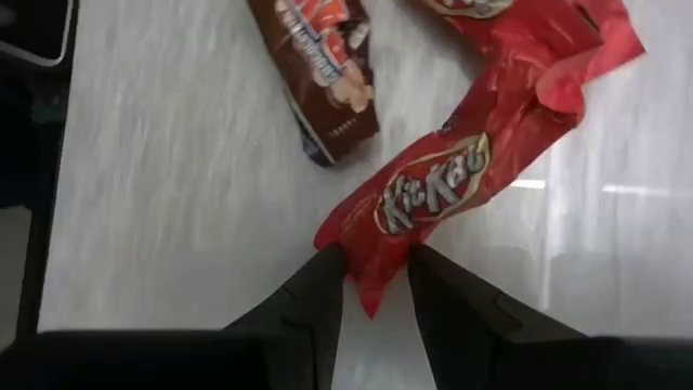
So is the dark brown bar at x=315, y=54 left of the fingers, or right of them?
Left
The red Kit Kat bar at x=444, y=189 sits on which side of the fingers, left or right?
Right
